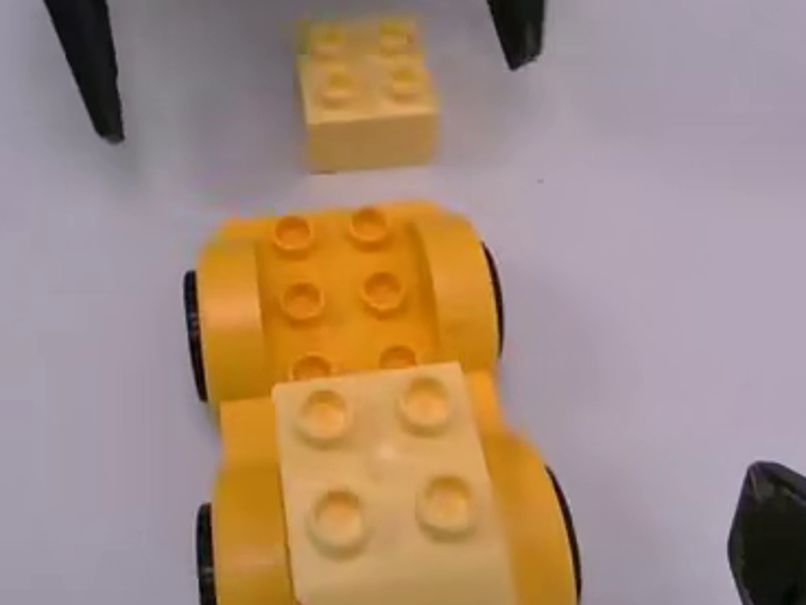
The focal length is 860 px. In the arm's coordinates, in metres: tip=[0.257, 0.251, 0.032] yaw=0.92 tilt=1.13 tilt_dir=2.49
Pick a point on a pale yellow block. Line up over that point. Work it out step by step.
Pale yellow block: at (394, 534)
Where the gripper would land: (317, 595)
Gap right in the image ≈ 0.011 m
Gap up in the image ≈ 0.008 m
Image right, in the arm's axes = (cos(yaw), sin(yaw)) = (cos(0.92), sin(0.92)) = (0.606, 0.796)
Image up, in the arm's axes = (-sin(yaw), cos(yaw)) = (-0.796, 0.606)
Move = gap right * image right + gap up * image up = 0.011 * (0.606, 0.796) + 0.008 * (-0.796, 0.606) = (0.000, 0.014) m
Target = tip + move = (0.257, 0.251) + (0.000, 0.014) = (0.257, 0.265) m
Distance to move = sqrt(0.000^2 + 0.014^2) = 0.014 m
Already lined up (within 0.02 m)? 0.014 < 0.02, so yes
